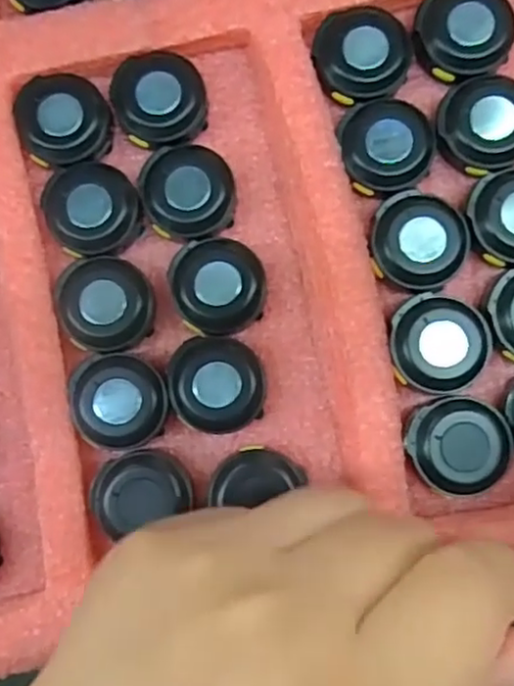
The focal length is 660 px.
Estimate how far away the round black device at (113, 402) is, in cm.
20.7
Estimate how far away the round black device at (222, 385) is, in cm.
20.6
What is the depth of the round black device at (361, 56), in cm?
21.2
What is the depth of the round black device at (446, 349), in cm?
20.4
